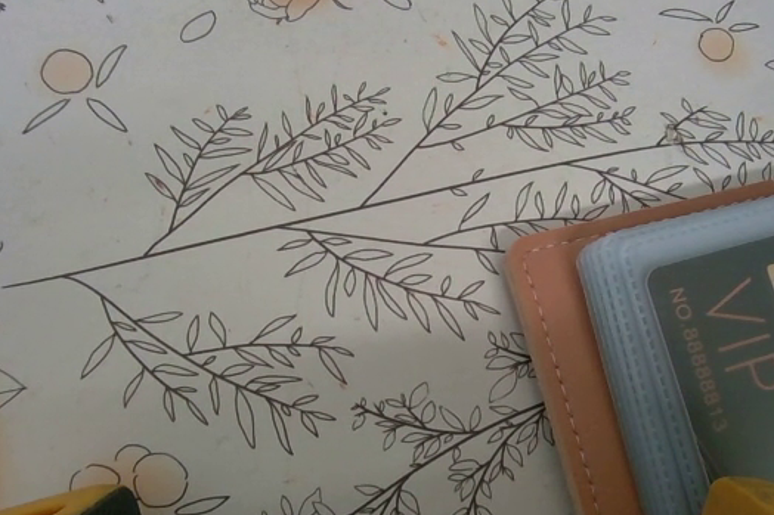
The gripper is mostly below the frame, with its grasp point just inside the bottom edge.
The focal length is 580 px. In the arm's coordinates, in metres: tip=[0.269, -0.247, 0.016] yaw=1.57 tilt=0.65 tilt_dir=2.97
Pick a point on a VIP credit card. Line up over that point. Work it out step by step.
VIP credit card: pixel (768, 356)
Going straight down, the gripper lands at: (412, 503)
Offset right in the picture: about 0.061 m
Offset up in the picture: about 0.025 m
Picture right, in the arm's axes = (cos(yaw), sin(yaw)) = (cos(1.57), sin(1.57)) = (0.001, 1.000)
Picture up, in the arm's axes = (-sin(yaw), cos(yaw)) = (-1.000, 0.001)
Move = offset right * picture right + offset up * picture up = 0.061 * (0.001, 1.000) + 0.025 * (-1.000, 0.001) = (-0.025, 0.061) m
Goal = tip + move = (0.269, -0.247) + (-0.025, 0.061) = (0.244, -0.186) m
Distance to move = sqrt((-0.025)^2 + 0.061^2) = 0.066 m
Already lined up (within 0.02 m)? 0.066 >= 0.02, so no
